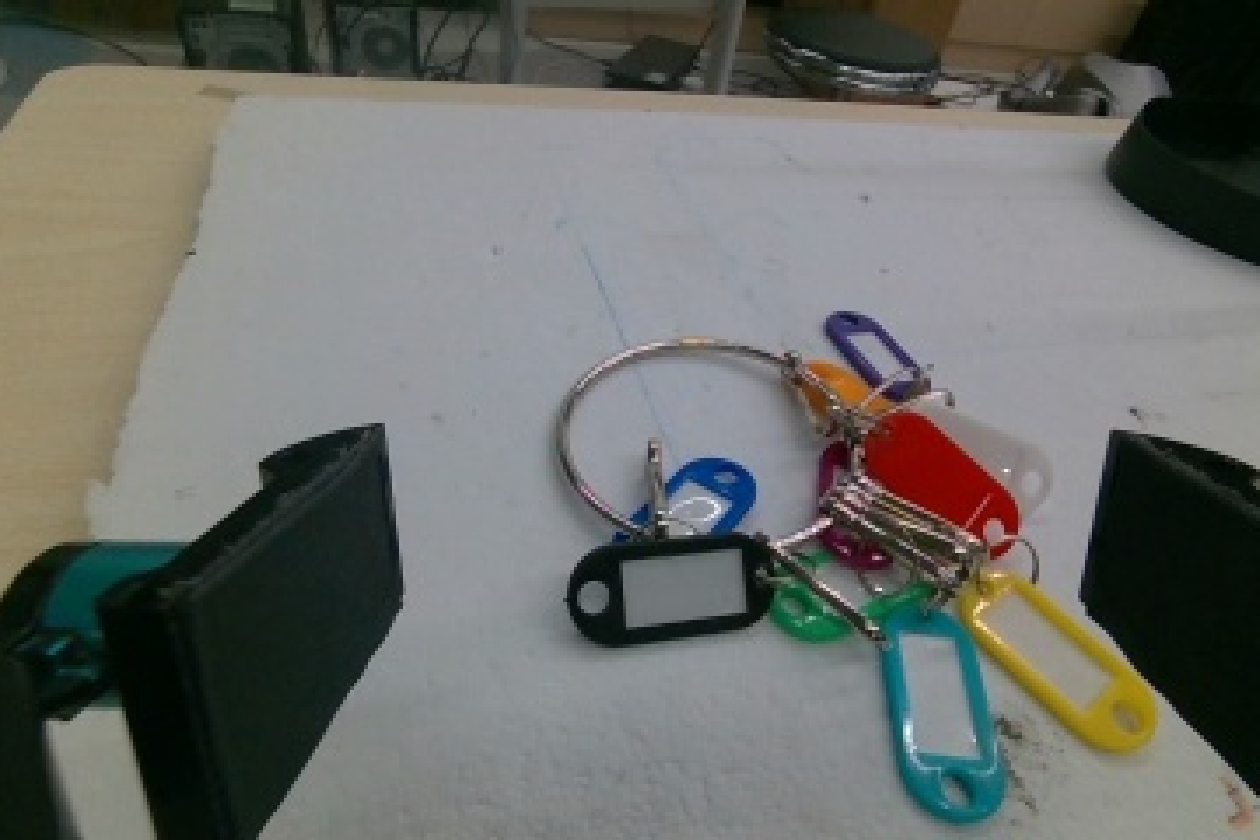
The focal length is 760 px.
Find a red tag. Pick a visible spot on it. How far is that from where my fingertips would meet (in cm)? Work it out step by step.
Where the fingertips would meet: at (730, 470), depth ≈ 11.4 cm
Red tag: at (918, 463), depth ≈ 20.2 cm
Ahead = object depth - fingertip depth = 20.2 - 11.4 = 8.8 cm
Right of the fingertips ≈ 5.8 cm
Down from the fingertips ≈ 0.4 cm
Straight-line distance = sqrt(ahead^2 + right^2 + down^2) = sqrt(8.8^2 + 5.8^2 + 0.4^2) = 10.5 cm
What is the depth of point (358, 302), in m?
0.240
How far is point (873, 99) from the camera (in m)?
1.229
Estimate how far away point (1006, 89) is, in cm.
239.4
